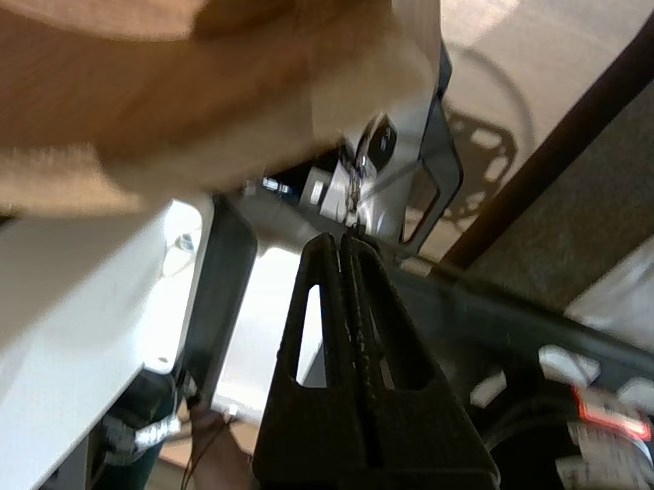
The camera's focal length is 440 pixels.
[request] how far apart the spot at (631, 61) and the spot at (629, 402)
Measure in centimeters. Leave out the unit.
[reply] 58.1
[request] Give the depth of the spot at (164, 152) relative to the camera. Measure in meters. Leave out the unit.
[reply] 0.108
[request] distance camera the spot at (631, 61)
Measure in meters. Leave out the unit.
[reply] 0.661
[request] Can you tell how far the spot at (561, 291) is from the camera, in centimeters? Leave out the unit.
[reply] 54.6
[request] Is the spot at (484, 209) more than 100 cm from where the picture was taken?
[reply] no
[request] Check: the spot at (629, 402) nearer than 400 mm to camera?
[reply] yes
